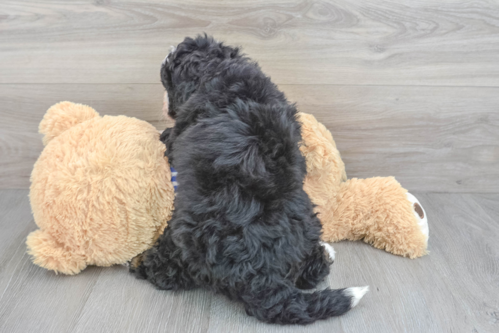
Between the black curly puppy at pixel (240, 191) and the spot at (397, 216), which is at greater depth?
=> spot at (397, 216)
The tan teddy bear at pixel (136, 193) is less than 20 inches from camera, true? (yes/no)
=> no
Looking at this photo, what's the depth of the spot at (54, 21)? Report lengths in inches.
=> 33.3
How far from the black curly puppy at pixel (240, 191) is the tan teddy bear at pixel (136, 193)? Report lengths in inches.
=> 6.9
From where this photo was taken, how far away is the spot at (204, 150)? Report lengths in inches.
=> 24.1
